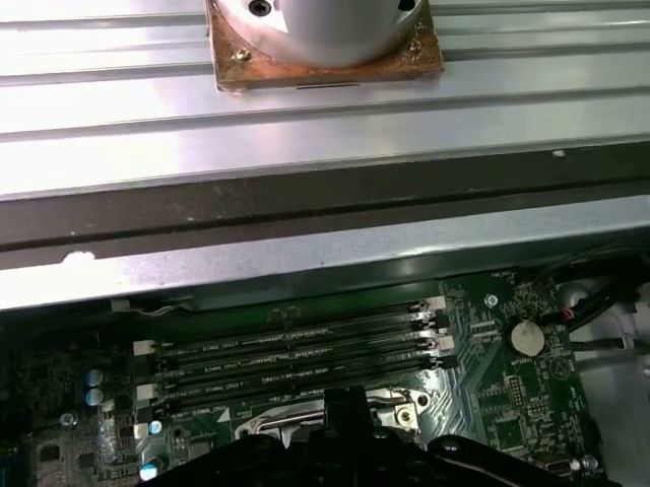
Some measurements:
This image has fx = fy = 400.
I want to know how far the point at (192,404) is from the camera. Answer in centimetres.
20.0
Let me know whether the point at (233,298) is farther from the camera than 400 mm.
No.
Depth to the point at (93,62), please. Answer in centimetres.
25.8
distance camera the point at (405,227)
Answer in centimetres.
7.6
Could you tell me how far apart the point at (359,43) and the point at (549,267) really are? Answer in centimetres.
18.2
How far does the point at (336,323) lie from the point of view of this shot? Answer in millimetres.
217
